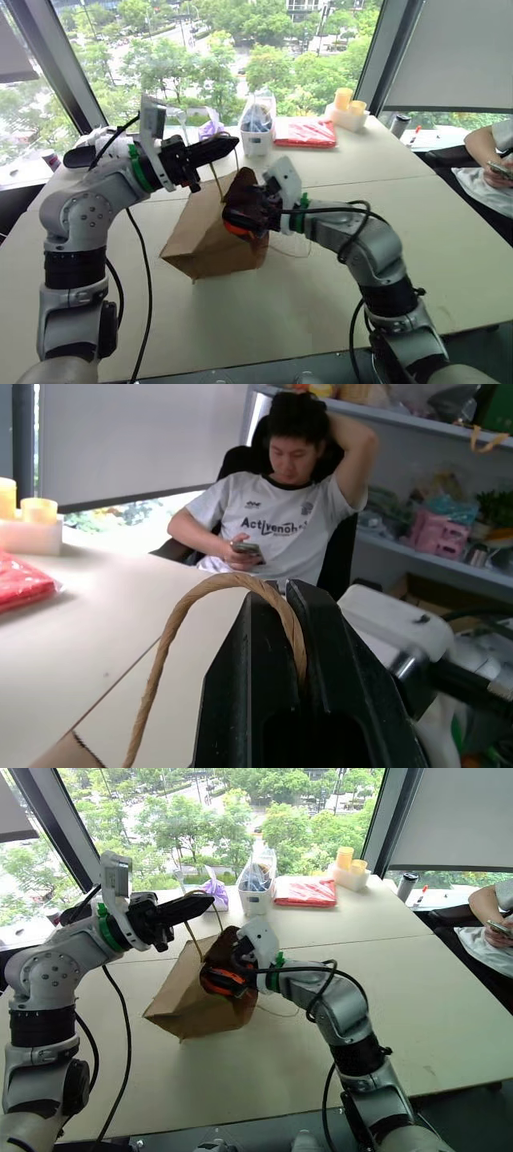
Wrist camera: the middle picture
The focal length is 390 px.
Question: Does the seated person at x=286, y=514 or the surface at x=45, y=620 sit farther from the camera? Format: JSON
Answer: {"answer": "seated person at x=286, y=514"}

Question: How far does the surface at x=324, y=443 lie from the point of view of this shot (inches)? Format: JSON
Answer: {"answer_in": 43.9}

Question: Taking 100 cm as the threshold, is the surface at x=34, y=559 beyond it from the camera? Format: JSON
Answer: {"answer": false}

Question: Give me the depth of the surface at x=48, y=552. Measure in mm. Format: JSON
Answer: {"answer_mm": 662}

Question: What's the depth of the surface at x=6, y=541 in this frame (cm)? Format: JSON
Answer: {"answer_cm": 62.0}

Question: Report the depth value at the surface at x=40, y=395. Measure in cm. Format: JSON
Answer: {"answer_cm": 89.3}

